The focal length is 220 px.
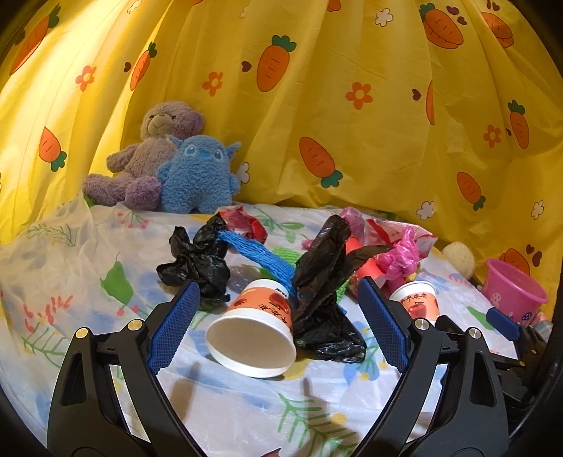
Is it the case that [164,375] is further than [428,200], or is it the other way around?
[428,200]

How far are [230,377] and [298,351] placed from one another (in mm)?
74

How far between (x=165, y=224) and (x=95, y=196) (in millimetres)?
205

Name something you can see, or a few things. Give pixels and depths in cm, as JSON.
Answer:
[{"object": "crumpled black bag", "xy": [324, 288], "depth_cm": 15.1}]

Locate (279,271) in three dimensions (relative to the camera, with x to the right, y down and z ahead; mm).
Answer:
(1, 50, 221)

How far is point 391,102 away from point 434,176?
236 mm

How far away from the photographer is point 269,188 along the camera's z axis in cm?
51.5

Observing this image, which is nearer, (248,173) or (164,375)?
(164,375)

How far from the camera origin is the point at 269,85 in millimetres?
473

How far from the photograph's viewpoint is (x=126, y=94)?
416 mm

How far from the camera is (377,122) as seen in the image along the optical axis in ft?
1.518

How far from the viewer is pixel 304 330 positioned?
170 millimetres

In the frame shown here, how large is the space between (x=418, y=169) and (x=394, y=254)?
0.343 metres

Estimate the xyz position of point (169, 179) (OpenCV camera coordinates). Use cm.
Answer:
(-23.4, -9.6, 41.0)

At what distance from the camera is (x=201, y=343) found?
170mm

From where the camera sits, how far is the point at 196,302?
4.19 inches

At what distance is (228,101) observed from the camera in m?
0.474

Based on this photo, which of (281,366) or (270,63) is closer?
(281,366)
